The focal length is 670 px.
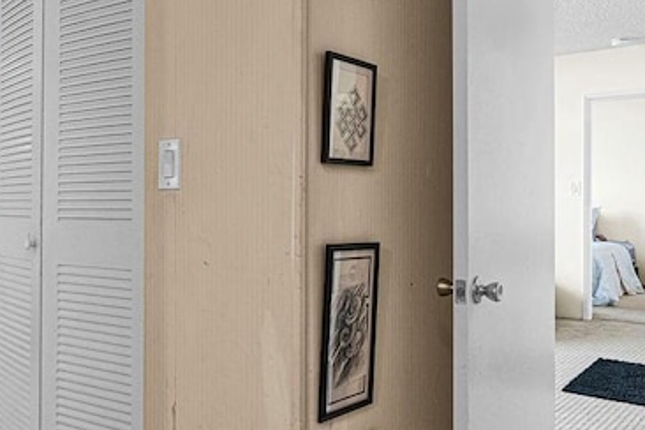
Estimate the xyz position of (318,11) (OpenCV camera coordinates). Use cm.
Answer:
(-1, -43, 142)

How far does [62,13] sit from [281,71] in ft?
2.96

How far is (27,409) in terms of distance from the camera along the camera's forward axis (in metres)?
2.06

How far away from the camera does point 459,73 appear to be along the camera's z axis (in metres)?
1.57

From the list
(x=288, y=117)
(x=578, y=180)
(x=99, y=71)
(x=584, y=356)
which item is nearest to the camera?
(x=288, y=117)

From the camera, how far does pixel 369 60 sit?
1.61 metres

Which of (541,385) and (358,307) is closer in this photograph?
(358,307)

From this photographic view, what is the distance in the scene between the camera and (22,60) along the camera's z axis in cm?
211

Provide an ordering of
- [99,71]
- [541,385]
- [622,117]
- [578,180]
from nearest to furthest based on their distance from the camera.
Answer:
1. [99,71]
2. [541,385]
3. [578,180]
4. [622,117]

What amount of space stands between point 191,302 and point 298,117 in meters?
0.52

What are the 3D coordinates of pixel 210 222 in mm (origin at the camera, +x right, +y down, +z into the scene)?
(-256, 18, 1514)

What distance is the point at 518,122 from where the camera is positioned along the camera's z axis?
1943mm

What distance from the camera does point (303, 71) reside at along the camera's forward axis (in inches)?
53.8

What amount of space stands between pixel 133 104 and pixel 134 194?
0.24 meters

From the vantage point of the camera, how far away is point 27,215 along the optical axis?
6.84ft

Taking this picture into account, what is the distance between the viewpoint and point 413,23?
181 cm

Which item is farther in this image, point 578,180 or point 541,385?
point 578,180

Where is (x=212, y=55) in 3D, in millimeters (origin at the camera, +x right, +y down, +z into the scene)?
(-252, -364, 1504)

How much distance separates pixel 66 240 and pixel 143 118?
0.48 metres

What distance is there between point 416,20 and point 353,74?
0.41 metres

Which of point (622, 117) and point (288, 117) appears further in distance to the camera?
point (622, 117)

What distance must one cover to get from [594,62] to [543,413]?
4.60m

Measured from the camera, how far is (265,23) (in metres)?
1.41
